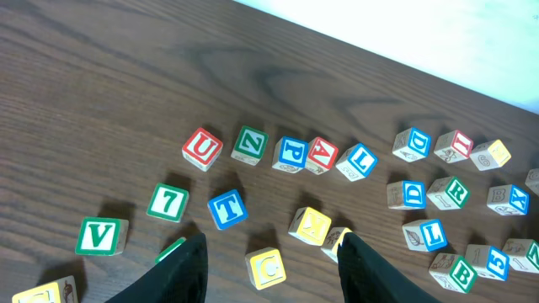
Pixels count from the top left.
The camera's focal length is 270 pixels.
A grasp on the green-lettered block at (x=171, y=197) requires a jaw opening of about 3.1cm.
Side to side, the width of the small wooden cube at (x=263, y=260) is about 3.3cm.
